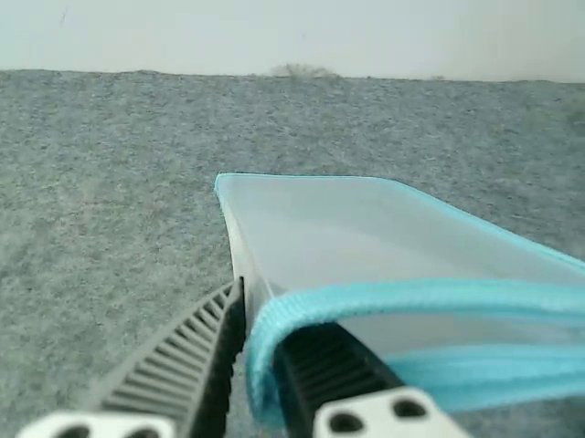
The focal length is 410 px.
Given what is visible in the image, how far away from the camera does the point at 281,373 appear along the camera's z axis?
10.0cm

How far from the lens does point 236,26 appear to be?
390 mm

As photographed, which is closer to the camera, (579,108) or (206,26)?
(206,26)

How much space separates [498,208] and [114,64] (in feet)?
1.213

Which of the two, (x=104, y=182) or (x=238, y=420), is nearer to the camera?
(x=238, y=420)

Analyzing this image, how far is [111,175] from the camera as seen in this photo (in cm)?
30.4

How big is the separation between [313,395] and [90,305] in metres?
0.186

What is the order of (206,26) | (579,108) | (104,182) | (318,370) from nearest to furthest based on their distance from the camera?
(318,370) < (104,182) < (206,26) < (579,108)

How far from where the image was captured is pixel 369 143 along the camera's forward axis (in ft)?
1.159

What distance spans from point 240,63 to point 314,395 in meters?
0.384

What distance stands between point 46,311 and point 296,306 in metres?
0.183

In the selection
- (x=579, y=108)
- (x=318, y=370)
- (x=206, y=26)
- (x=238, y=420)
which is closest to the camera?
(x=318, y=370)

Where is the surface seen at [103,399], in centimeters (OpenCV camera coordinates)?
(-3.6, 3.4, 7.9)

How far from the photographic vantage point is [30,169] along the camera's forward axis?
303 millimetres

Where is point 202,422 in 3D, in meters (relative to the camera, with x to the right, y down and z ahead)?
(-0.017, 0.038, 0.078)

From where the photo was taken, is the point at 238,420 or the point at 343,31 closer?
the point at 238,420

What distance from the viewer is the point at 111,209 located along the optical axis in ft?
0.918

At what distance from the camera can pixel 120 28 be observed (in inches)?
15.09

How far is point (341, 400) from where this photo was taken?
0.270 ft

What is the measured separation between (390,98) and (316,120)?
89mm

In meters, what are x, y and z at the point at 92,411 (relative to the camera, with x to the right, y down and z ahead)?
(-0.036, 0.035, 0.075)

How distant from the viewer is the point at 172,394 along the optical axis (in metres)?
0.081

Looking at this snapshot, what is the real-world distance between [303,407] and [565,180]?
1.140 feet
